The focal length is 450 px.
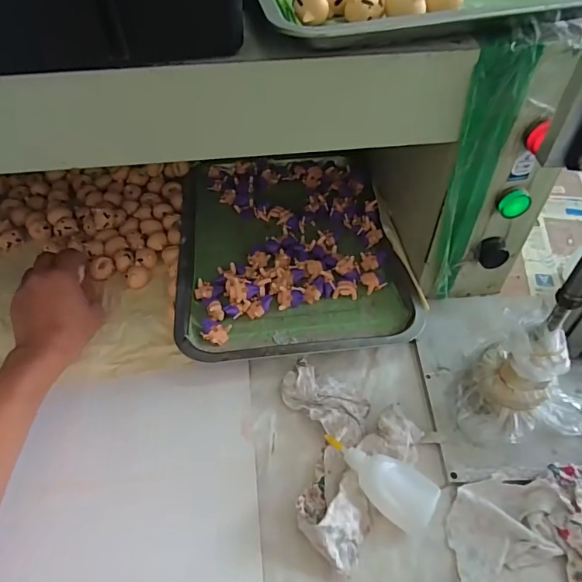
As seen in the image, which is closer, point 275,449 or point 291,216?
point 275,449

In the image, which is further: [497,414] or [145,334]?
[145,334]

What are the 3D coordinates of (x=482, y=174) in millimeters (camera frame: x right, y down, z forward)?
(166, -101, 387)

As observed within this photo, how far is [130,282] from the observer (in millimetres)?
521

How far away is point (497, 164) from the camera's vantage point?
0.383m

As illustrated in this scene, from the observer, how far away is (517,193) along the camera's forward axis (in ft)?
1.316

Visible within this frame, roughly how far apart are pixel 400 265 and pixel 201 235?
0.830 ft

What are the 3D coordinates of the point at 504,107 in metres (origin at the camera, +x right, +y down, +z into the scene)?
(0.164, -0.140, 0.341)

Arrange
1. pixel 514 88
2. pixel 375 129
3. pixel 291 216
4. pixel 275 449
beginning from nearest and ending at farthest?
pixel 514 88 < pixel 275 449 < pixel 291 216 < pixel 375 129

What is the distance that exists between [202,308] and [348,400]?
18.6cm

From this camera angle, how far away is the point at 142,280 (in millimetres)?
527

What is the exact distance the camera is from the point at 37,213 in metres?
0.586

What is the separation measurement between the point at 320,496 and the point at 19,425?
0.251m

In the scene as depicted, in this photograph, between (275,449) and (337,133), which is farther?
(337,133)

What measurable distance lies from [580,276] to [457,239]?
16.0 centimetres

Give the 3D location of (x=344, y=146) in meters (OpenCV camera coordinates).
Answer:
(0.078, -0.213, 0.658)

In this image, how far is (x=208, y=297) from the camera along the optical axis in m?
0.494

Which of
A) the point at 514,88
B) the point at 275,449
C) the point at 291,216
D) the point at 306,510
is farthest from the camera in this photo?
the point at 291,216

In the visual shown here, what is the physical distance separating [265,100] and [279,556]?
1.811 feet

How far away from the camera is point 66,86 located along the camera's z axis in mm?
530

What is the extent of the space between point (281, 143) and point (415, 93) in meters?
0.198

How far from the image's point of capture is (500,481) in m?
0.380

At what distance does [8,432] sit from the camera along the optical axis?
0.343m
